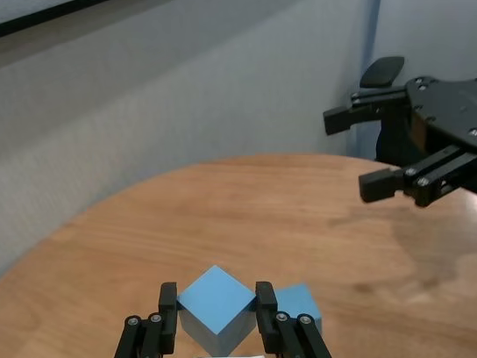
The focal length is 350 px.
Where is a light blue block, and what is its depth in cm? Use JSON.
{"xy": [295, 300], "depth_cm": 23.2}
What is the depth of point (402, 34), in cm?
106.8
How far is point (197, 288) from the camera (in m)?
0.17
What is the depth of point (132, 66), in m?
0.51
